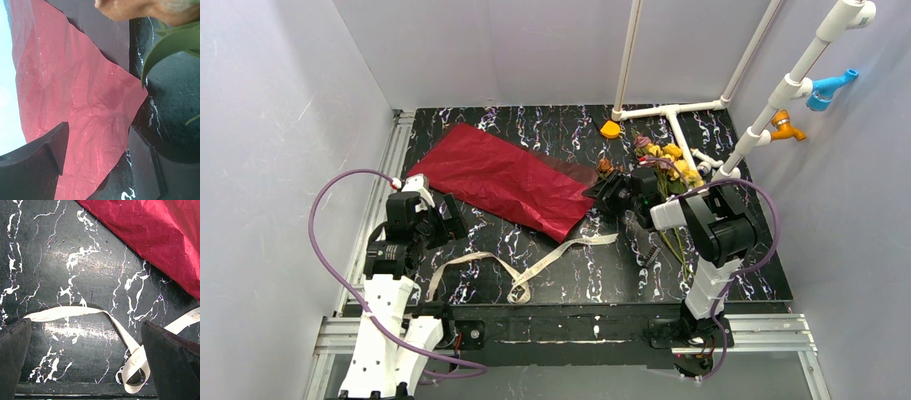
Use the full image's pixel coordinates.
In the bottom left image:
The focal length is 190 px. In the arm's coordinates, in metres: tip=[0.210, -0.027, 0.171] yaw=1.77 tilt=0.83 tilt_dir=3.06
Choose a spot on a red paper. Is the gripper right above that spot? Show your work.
Red paper: at (184, 243)
Where the gripper would land: (58, 303)
Offset right in the image ≈ 0.180 m
Offset up in the image ≈ 0.092 m
Image right, in the arm's axes = (cos(yaw), sin(yaw)) = (cos(1.77), sin(1.77)) = (-0.198, 0.980)
Image up, in the arm's axes = (-sin(yaw), cos(yaw)) = (-0.980, -0.198)
Move = offset right × image right + offset up × image up = 0.180 × (-0.198, 0.980) + 0.092 × (-0.980, -0.198) = (-0.126, 0.158) m
New position = tip + move = (0.210, -0.027) + (-0.126, 0.158) = (0.084, 0.131) m
Length of the move = √((-0.126)² + 0.158²) = 0.202 m
Lined up (within 0.02 m)? 0.202 ≥ 0.02, so no
